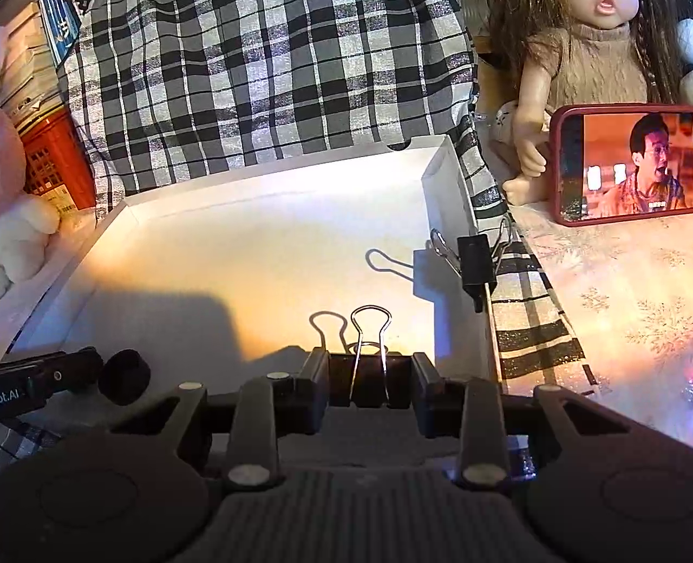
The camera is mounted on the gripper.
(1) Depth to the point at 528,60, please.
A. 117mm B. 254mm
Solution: B.
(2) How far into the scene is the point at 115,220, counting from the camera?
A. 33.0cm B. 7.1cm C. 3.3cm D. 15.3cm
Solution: A.
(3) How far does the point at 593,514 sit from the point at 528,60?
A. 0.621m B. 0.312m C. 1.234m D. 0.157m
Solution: B.
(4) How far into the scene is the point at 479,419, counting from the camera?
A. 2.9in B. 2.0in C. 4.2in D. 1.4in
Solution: A.
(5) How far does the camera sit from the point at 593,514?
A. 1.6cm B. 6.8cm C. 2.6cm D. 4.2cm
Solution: D.
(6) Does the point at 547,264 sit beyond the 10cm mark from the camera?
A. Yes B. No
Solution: A.
